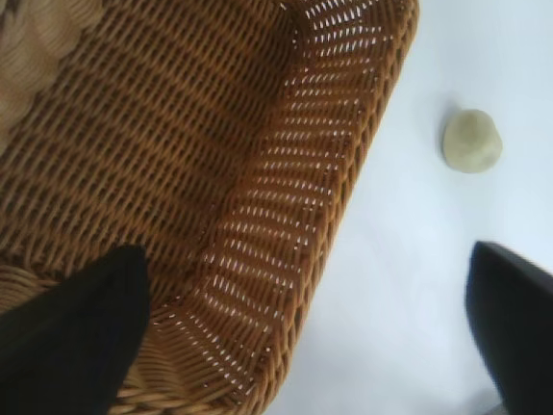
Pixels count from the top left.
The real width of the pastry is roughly 5cm.
